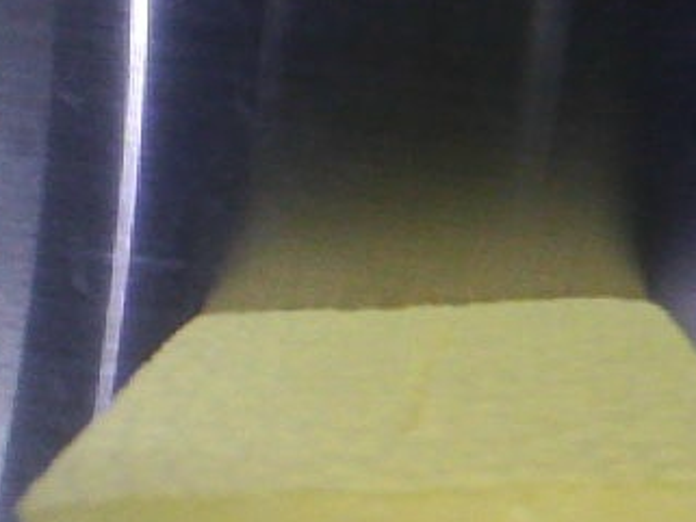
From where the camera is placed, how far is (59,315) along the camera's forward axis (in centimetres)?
13.7

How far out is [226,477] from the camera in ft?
0.241

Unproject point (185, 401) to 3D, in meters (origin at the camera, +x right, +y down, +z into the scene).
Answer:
(-0.013, 0.012, 0.089)

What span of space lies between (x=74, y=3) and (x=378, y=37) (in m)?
0.035

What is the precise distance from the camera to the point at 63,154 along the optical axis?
0.132m

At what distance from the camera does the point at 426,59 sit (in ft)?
0.412

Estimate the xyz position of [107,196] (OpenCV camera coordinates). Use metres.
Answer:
(-0.029, -0.008, 0.133)

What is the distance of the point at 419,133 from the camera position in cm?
12.7

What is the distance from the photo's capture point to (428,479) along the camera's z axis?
0.231 ft

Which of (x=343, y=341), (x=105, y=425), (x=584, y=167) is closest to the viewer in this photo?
(x=105, y=425)

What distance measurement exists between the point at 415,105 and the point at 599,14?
0.023 metres

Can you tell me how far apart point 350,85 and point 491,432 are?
59 mm

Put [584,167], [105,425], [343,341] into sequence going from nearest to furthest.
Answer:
[105,425] → [343,341] → [584,167]

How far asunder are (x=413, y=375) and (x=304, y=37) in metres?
0.049

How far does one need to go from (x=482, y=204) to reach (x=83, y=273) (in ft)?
0.164

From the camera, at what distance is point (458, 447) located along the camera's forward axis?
0.077m

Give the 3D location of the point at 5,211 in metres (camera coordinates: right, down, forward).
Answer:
(-0.041, -0.006, 0.135)

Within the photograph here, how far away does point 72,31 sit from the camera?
12.9cm

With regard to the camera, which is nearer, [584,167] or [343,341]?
[343,341]

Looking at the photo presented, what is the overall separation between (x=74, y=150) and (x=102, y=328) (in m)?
0.022

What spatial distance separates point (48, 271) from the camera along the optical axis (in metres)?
0.136
